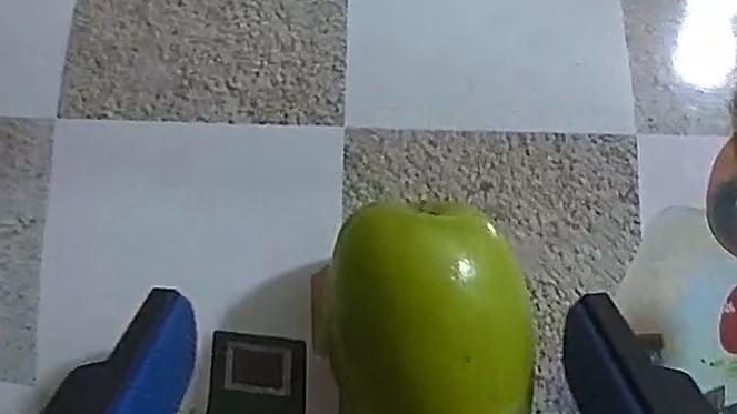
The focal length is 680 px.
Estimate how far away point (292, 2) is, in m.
0.157
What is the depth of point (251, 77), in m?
0.151
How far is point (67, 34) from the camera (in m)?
0.153
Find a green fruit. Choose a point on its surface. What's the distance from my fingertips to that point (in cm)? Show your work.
Where the fingertips would meet: pixel (371, 296), depth ≈ 13.1 cm
Green fruit: pixel (426, 296), depth ≈ 10.7 cm
Forward = object depth - fingertip depth = 10.7 - 13.1 = -2.4 cm
Right of the fingertips ≈ 0.9 cm
Down from the fingertips ≈ -0.6 cm
Straight-line distance = √(forward² + right² + down²) = √((-2.4)² + 0.9² + (-0.6)²) = 2.6 cm
